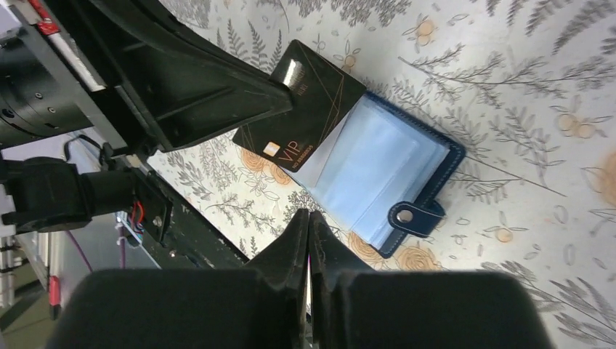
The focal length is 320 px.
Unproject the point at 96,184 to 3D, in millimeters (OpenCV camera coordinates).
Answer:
(-290, 8, 422)

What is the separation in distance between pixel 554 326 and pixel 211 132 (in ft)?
0.813

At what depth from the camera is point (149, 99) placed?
0.583 ft

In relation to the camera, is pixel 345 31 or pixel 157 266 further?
pixel 157 266

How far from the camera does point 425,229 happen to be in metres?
0.214

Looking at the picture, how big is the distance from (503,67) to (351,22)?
11.6 cm

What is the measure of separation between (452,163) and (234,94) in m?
0.150

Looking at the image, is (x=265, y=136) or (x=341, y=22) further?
(x=341, y=22)

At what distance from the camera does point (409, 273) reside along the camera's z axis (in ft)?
0.112

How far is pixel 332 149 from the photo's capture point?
0.877ft

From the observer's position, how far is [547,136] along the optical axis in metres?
0.186

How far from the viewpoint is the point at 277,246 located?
0.098m

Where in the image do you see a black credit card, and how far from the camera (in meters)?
[312,109], 0.204 meters

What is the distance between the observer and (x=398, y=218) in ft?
0.687

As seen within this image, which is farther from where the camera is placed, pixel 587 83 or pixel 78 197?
pixel 78 197

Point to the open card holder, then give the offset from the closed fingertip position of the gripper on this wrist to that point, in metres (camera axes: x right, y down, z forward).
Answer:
[392,174], offset (0.062, -0.021, 0.085)

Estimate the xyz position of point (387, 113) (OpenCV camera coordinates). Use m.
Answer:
(0.056, -0.047, 0.232)

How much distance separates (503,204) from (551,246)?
0.118 ft

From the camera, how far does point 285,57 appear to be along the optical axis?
0.187 metres
